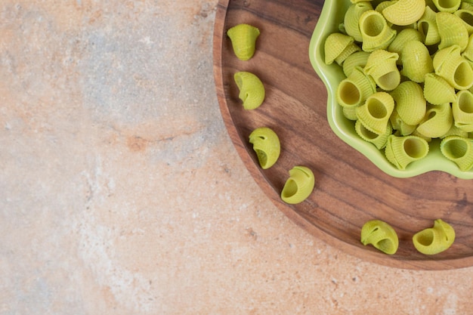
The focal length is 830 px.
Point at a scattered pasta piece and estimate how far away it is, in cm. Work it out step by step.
Position in the image: (434, 238)
Edge pixels: (414, 246), (454, 230)
Size in the image = √((454 - 414)² + (246 - 230)²) = 43 px
Real size ≈ 2.7 cm
Distance = focal length × real size / size in the image = 830 × 2.7 / 43 = 52.1 cm
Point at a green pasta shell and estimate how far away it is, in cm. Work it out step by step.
Position in the image: (409, 102)
Edge pixels: (404, 81), (415, 124)
Size in the image = √((415 - 404)² + (124 - 81)²) = 44 px
Real size ≈ 2.4 cm
Distance = focal length × real size / size in the image = 830 × 2.4 / 44 = 45.3 cm
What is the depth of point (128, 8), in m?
0.572
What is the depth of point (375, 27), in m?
0.465
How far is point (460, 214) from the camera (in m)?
0.518
